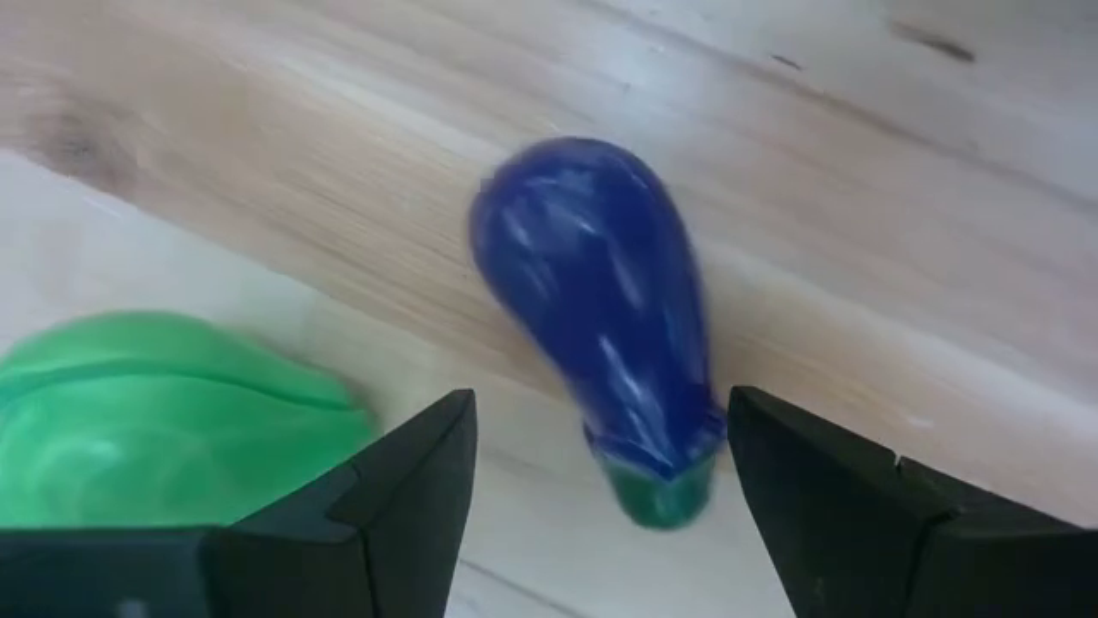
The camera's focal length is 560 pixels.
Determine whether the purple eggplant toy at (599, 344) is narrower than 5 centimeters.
Yes
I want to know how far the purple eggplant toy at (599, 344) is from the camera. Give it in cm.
8.8 centimeters
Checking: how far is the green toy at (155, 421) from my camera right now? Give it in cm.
8.6 centimeters
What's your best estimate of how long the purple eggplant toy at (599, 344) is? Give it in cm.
6.2 centimeters
